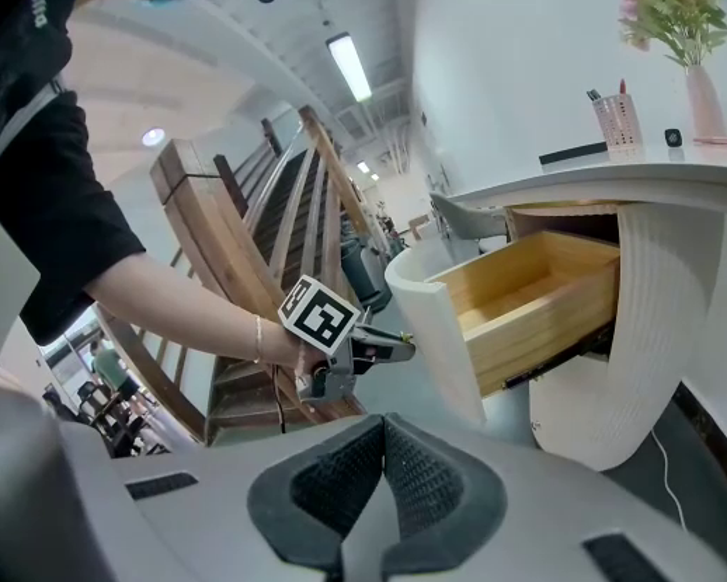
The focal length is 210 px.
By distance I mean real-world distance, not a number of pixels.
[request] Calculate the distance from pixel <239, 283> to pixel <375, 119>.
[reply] 4.024 m
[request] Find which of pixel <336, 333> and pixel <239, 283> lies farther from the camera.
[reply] pixel <239, 283>
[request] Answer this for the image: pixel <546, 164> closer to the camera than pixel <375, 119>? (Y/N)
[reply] Y
